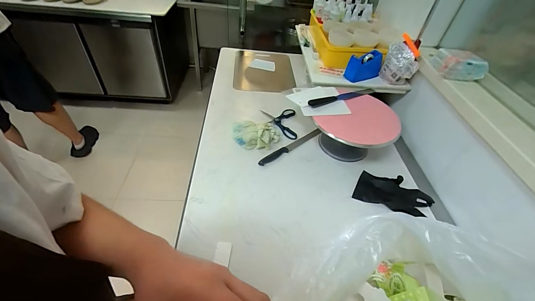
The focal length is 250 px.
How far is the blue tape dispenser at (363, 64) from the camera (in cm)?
97.0
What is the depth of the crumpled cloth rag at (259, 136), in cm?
90.4
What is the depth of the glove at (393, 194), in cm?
79.3
